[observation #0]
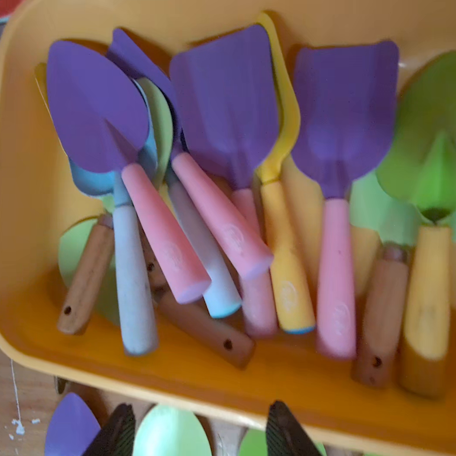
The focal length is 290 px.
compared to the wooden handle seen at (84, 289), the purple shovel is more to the right in this shot.
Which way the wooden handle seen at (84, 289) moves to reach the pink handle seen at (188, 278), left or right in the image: right.
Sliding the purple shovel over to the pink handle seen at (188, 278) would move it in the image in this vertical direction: down.
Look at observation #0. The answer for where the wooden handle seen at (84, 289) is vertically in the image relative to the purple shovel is down.
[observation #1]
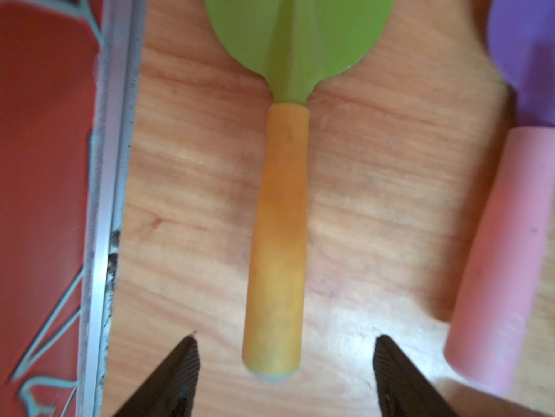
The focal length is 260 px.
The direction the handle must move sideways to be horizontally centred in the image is left.
